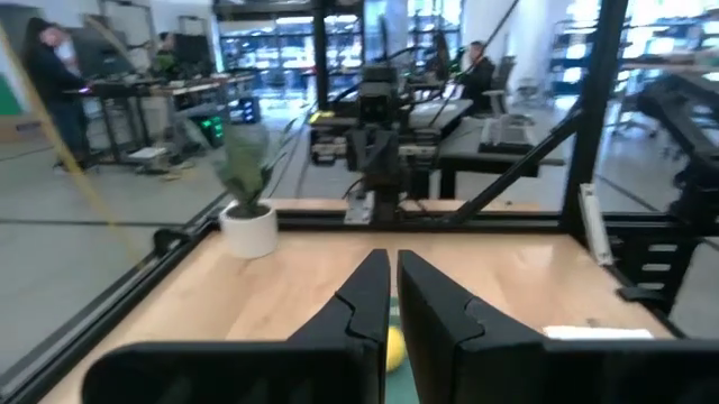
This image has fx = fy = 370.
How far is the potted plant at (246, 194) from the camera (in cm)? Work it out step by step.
Physical span ≈ 21.7 cm
Edges: (239, 257), (254, 134)
Span in pixels = √((254 − 239)² + (257 − 134)²) = 124 px
Distance = focal length × physical span ÷ span in pixels = 370 × 21.7 ÷ 124 = 64.8 cm
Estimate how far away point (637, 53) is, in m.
3.90
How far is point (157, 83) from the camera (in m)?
3.77
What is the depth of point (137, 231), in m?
2.66
